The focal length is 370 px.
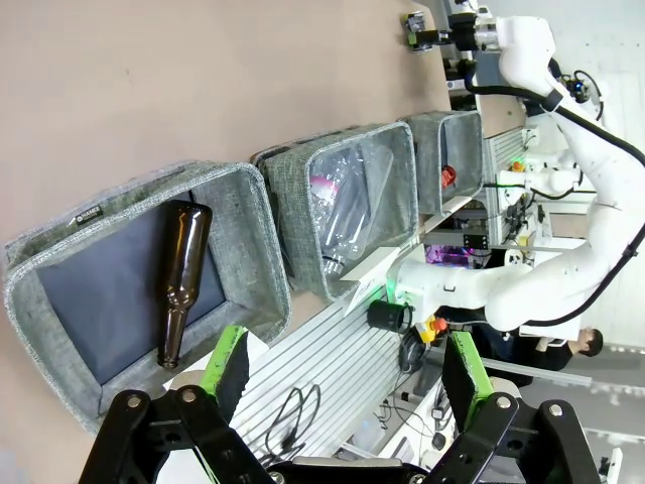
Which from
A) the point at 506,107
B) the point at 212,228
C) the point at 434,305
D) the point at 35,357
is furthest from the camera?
the point at 506,107

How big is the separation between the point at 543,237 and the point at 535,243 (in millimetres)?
144

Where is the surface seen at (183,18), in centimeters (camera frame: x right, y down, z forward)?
(-18.3, -30.1, 39.2)

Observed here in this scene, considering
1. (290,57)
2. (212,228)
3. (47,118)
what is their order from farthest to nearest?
(290,57)
(212,228)
(47,118)

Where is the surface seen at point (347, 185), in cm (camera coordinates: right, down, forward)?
(4.4, -11.2, 65.1)

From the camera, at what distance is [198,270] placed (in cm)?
40.4

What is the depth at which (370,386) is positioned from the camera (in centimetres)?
103.7

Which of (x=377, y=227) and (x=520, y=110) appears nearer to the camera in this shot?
(x=377, y=227)

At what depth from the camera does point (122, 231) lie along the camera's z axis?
1.229 feet

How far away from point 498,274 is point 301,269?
646mm

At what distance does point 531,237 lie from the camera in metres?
2.200

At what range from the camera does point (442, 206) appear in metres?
0.838

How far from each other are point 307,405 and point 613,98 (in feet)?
10.644

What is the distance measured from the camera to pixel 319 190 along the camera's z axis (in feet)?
1.959

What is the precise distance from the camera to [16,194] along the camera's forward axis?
0.280m

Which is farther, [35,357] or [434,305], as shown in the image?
[434,305]

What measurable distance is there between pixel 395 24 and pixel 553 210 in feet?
7.553

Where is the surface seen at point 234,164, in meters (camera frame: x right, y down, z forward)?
(-0.090, -0.084, 0.360)

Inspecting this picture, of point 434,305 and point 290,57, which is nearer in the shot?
point 290,57

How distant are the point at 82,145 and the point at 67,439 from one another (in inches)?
13.83

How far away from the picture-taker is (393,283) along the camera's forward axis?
1056 mm

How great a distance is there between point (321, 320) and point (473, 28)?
0.760 m

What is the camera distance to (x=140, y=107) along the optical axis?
0.375 m
